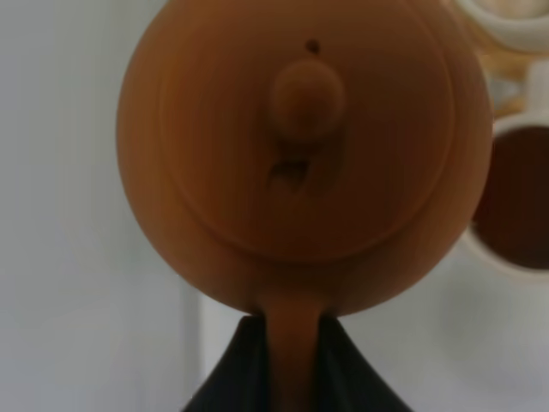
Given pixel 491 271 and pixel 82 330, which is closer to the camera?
pixel 491 271

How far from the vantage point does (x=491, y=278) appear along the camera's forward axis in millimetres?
230

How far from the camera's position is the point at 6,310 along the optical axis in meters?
0.321

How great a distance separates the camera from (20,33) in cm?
33.8

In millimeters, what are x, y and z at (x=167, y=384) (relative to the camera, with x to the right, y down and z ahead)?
(-76, 121, 357)

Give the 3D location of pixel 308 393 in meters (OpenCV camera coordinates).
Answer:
(0.006, 0.035, 0.100)

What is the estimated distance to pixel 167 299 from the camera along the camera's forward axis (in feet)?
1.161

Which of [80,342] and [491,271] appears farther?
[80,342]

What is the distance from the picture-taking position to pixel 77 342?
34.0 centimetres

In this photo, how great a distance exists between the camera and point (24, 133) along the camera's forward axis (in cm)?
32.5

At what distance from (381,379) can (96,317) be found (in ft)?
0.946

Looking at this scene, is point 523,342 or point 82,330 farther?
point 82,330

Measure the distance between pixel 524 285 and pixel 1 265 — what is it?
28.7 centimetres

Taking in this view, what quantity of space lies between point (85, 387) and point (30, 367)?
3.7 centimetres

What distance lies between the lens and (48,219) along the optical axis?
1.070 ft

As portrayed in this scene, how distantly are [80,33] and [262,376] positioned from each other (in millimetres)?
316

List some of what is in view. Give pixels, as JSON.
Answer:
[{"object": "brown teapot", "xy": [300, 154]}]

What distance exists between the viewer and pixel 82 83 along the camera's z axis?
0.341 metres
